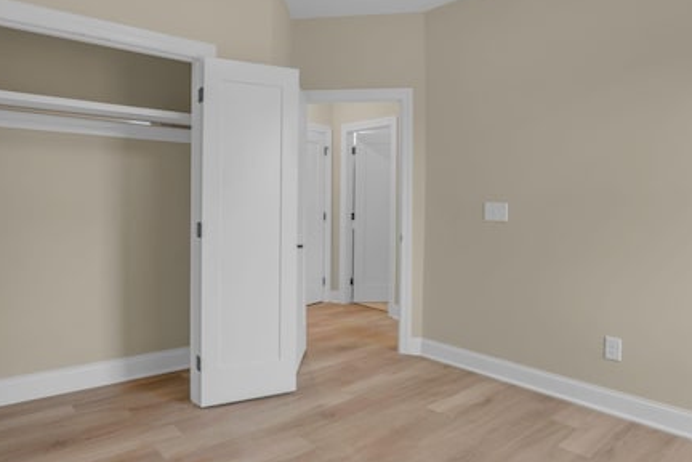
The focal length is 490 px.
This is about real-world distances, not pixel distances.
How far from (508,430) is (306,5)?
3.21 metres

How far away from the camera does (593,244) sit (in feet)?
10.1

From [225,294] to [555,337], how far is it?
2118 mm

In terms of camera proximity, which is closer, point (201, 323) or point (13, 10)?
point (13, 10)

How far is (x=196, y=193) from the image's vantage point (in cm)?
282

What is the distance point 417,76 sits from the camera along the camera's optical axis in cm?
390

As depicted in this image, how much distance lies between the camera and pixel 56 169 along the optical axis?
2.90 m

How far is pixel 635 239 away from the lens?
9.50ft

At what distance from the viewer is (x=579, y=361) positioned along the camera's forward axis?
10.4 feet

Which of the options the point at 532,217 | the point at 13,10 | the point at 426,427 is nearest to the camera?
the point at 13,10

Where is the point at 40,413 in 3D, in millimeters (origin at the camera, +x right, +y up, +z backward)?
(-1728, -1025, -2704)

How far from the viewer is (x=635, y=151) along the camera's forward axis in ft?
9.39

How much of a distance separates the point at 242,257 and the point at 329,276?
10.2 ft

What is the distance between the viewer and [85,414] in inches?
107

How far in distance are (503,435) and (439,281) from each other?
1399 mm

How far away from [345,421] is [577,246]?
1.78m

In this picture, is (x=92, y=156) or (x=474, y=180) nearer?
(x=92, y=156)

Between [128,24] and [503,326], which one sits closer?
[128,24]

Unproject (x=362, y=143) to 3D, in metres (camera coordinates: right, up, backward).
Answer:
(0.19, 1.07, -5.88)

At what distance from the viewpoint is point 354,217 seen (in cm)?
593

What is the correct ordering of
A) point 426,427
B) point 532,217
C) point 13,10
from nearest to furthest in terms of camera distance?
point 13,10 < point 426,427 < point 532,217

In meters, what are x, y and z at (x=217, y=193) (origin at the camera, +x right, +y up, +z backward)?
(-0.76, 0.22, -2.80)

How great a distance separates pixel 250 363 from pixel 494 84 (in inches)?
99.7
